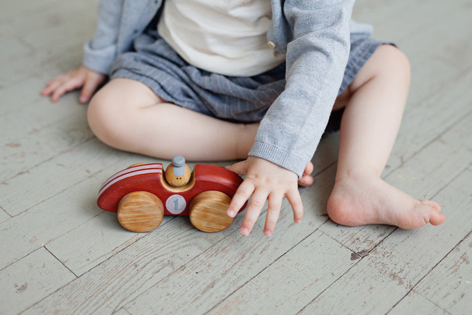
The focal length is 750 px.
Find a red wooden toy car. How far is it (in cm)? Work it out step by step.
Pixel: (170, 194)
Edges: (98, 195), (233, 194)
Size in pixels = √((233 − 98)² + (195 − 194)²) = 135 px
Real size ≈ 12.9 cm
Depth = focal length × real size ÷ size in pixels = 750 × 12.9 ÷ 135 = 71.7 cm
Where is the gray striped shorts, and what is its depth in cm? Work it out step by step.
Pixel: (212, 84)
Edges: (110, 77), (350, 83)
Size in pixels = √((350 − 110)² + (83 − 77)²) = 240 px
Real size ≈ 27.2 cm
Depth = focal length × real size ÷ size in pixels = 750 × 27.2 ÷ 240 = 85.0 cm
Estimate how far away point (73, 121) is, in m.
0.90
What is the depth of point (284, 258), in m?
0.71
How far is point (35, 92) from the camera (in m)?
0.94
